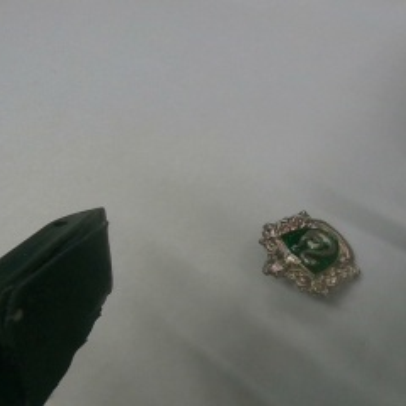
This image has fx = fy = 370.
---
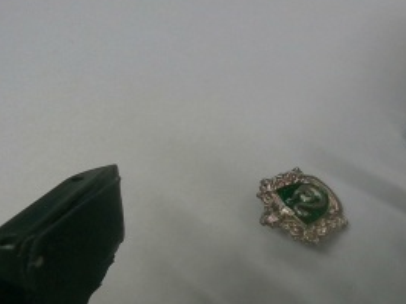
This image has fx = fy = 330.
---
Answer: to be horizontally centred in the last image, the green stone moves left.
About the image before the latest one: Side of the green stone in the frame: right.
